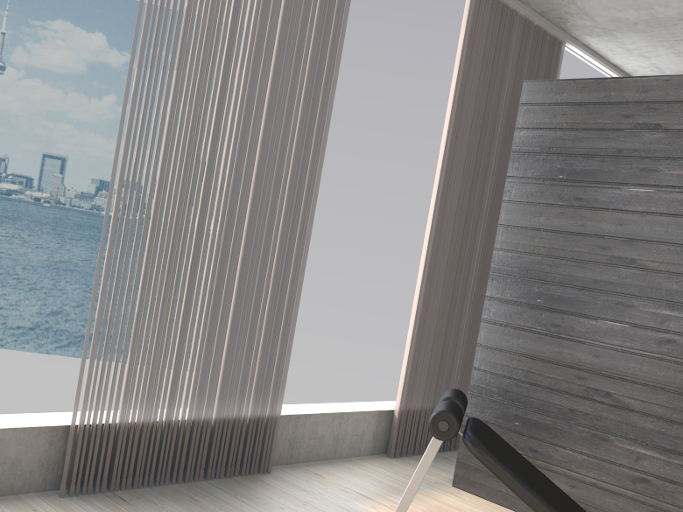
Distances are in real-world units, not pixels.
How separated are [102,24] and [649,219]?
30908mm

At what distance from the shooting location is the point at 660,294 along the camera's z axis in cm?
347

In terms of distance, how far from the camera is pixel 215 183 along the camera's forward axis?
328cm

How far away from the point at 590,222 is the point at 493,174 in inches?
45.5

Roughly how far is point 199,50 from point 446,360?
2.45 m

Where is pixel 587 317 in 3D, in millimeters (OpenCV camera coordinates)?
(1153, 289, 3684)

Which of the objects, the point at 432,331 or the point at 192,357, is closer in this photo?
the point at 192,357

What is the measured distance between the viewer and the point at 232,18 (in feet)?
10.6

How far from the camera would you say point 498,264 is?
4.03m

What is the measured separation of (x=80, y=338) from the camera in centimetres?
3131

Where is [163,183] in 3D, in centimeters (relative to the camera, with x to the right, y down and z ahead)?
(-71, -29, 309)

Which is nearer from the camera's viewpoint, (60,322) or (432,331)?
(432,331)

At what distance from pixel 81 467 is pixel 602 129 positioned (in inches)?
109

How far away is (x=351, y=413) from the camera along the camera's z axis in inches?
167

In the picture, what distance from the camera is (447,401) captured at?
218 centimetres

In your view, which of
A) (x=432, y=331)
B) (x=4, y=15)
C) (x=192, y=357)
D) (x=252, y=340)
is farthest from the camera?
(x=4, y=15)

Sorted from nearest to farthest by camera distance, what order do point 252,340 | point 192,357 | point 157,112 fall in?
1. point 157,112
2. point 192,357
3. point 252,340

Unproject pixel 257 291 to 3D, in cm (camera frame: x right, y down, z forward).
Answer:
(-38, 16, 353)

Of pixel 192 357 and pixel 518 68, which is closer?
pixel 192 357

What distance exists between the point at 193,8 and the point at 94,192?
29.7m

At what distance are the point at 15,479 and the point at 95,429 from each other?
335 millimetres

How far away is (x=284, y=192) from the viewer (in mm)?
3568

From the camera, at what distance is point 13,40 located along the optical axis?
3005cm
